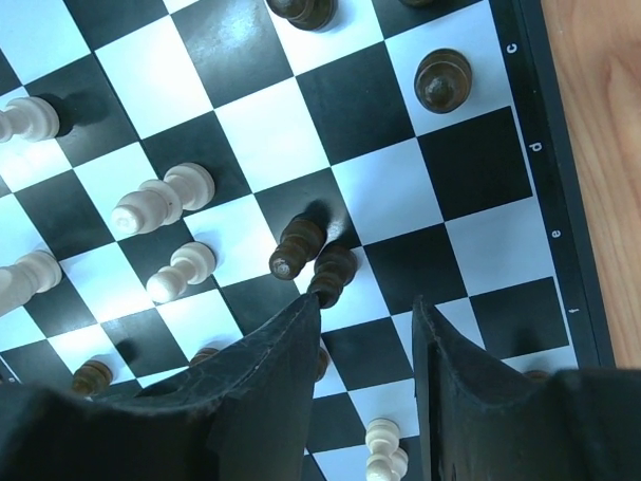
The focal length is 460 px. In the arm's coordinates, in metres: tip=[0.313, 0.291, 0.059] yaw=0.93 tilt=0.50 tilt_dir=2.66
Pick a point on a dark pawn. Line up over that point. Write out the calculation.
Dark pawn: at (444, 76)
Spot straight below the gripper: (373, 272)
Error right in the picture: about 0.023 m
Error up in the picture: about 0.071 m
Picture right, in the arm's axes = (cos(yaw), sin(yaw)) = (cos(0.93), sin(0.93)) = (0.598, 0.802)
Picture up, in the arm's axes = (-sin(yaw), cos(yaw)) = (-0.802, 0.598)
Move = error right * picture right + error up * picture up = 0.023 * (0.598, 0.802) + 0.071 * (-0.802, 0.598) = (-0.043, 0.061) m
Goal = tip + move = (0.313, 0.291) + (-0.043, 0.061) = (0.270, 0.352) m
Length of the move = sqrt((-0.043)^2 + 0.061^2) = 0.075 m
Lined up before the move (within 0.02 m)? 0.075 >= 0.02, so no
